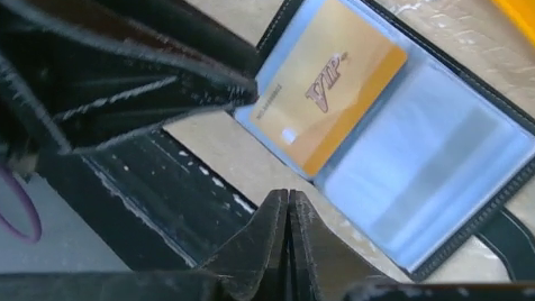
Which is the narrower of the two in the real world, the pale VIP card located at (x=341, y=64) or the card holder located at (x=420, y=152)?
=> pale VIP card
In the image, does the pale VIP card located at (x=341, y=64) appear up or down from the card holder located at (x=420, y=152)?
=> up
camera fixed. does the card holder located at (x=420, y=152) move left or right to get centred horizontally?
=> left
